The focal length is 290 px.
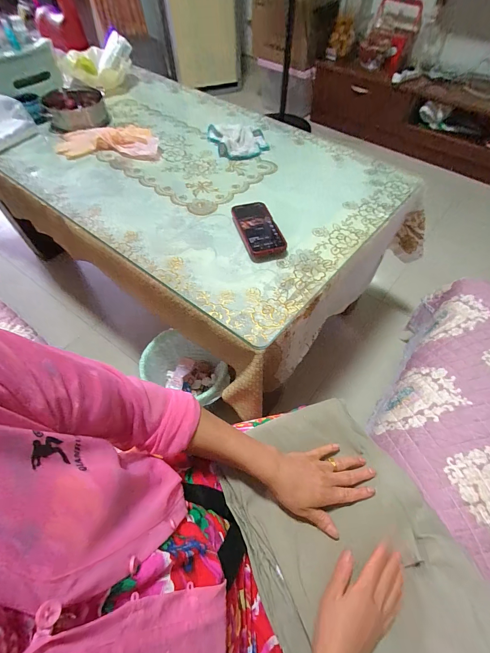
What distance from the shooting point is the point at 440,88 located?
1.872 m

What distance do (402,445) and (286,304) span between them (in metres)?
0.339

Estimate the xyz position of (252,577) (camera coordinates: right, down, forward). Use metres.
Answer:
(0.009, 0.319, 0.336)

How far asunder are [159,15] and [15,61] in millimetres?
967

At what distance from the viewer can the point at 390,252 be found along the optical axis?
101.1 cm

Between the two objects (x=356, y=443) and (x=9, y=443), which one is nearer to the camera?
(x=9, y=443)

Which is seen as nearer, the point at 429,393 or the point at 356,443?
the point at 356,443

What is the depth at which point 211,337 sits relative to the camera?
56.2cm

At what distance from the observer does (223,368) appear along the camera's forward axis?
758 millimetres

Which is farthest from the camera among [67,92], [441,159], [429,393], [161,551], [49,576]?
[441,159]

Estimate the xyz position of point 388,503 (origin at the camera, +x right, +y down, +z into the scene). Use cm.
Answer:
(20.7, 25.6, 38.4)

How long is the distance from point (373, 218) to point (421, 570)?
678 millimetres

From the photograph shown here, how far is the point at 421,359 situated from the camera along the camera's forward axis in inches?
26.63

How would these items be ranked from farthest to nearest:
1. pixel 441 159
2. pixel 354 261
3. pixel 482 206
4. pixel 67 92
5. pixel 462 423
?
pixel 441 159 > pixel 482 206 > pixel 67 92 > pixel 354 261 > pixel 462 423

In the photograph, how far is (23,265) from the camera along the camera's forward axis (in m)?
1.408

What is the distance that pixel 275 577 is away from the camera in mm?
329

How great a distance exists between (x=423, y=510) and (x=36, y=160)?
47.29 inches

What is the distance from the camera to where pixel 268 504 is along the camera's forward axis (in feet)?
1.236

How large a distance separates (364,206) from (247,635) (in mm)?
826

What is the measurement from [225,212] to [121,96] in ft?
2.393

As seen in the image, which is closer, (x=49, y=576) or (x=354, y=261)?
(x=49, y=576)

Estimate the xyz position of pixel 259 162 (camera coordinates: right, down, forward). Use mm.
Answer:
(43, -437, 854)

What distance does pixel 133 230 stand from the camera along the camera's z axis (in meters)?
0.681
